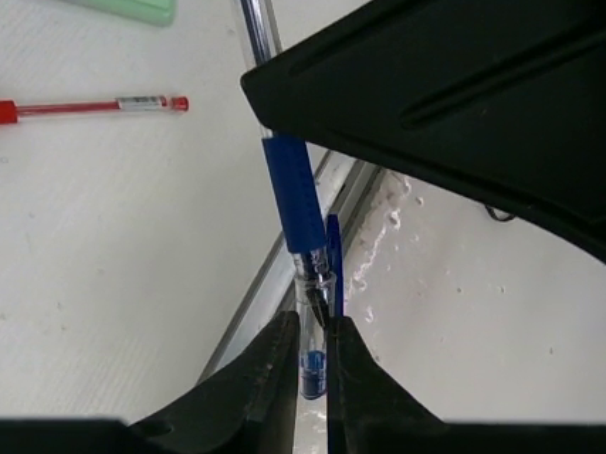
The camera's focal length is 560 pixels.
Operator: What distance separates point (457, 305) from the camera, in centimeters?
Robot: 44.7 centimeters.
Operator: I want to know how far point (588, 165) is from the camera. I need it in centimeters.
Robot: 10.5 centimeters.
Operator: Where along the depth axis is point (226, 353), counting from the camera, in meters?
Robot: 0.327 meters.
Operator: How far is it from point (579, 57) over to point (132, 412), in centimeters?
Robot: 27.2 centimeters.
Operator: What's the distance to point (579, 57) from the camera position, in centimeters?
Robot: 10.0 centimeters.
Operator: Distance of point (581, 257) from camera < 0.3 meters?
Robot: Nope.
